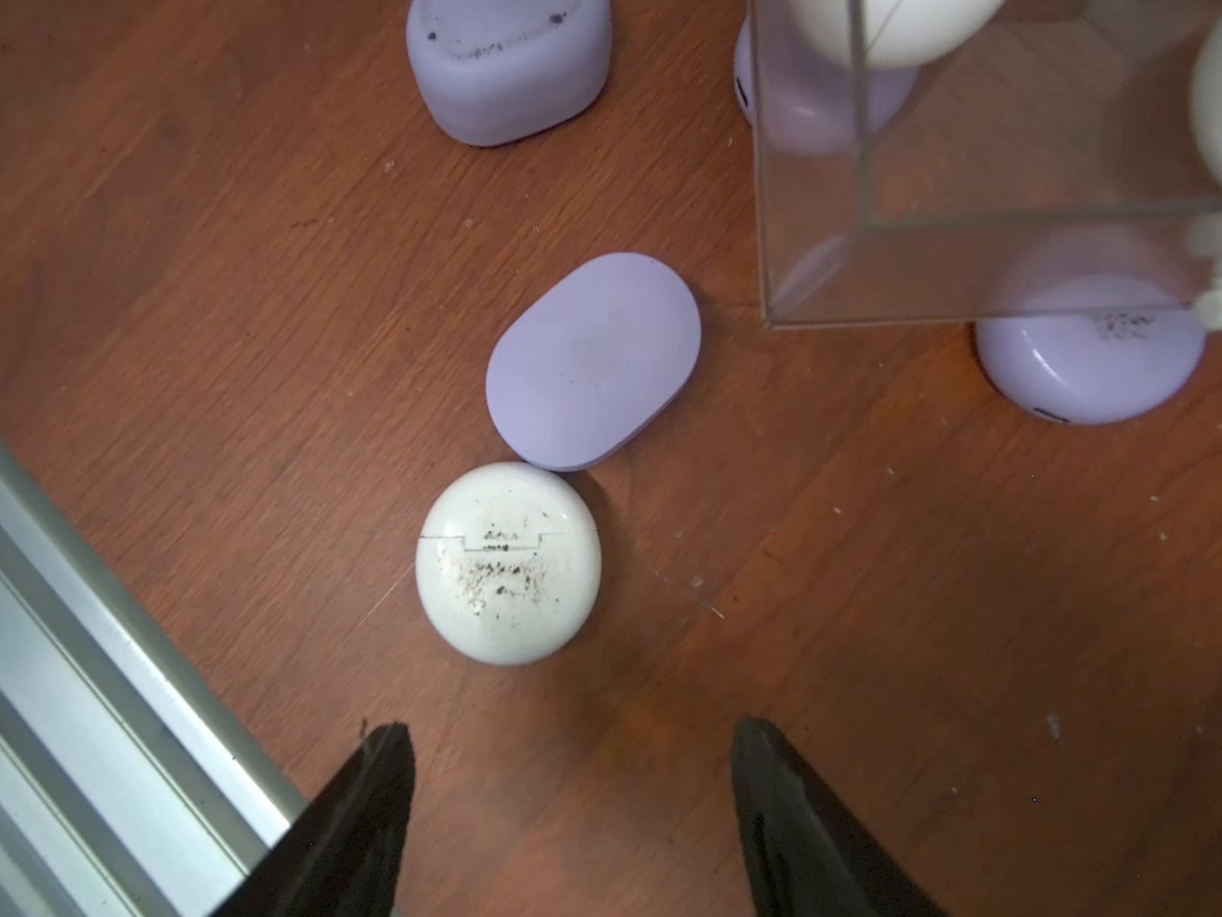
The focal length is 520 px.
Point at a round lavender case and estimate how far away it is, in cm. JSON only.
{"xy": [594, 358], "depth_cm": 13.1}
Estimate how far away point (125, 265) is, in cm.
16.3
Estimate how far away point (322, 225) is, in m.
0.163
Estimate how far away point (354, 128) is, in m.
0.165
